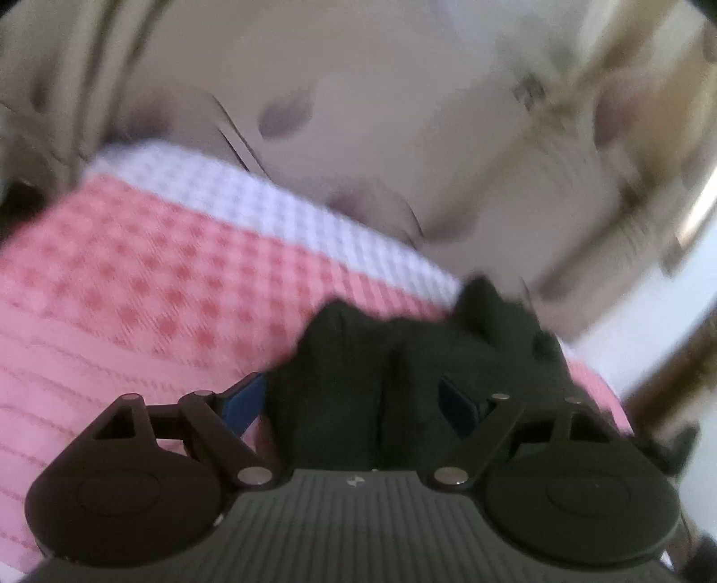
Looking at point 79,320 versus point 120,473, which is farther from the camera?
point 79,320

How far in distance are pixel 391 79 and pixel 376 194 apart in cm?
14.7

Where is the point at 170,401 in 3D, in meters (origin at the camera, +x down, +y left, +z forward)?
(0.049, 0.092, 0.143)

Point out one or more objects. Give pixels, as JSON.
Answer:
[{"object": "black garment", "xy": [359, 381]}]

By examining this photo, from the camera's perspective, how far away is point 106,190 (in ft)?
0.691

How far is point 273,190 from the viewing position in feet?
1.219

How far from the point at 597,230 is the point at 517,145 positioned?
0.229 meters

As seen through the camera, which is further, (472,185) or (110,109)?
(472,185)

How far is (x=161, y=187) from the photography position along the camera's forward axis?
0.844 feet

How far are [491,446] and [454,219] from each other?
0.384 m

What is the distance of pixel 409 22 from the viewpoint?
0.861ft

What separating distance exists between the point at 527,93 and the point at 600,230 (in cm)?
26.4

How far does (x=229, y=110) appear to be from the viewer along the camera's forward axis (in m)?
0.308

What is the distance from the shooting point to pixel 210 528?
1.70 inches

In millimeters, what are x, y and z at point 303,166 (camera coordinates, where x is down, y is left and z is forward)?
(-161, 64, 375)

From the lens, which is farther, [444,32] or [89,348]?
[444,32]

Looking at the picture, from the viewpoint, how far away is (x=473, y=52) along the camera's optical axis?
11.33 inches

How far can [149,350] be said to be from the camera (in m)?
0.154
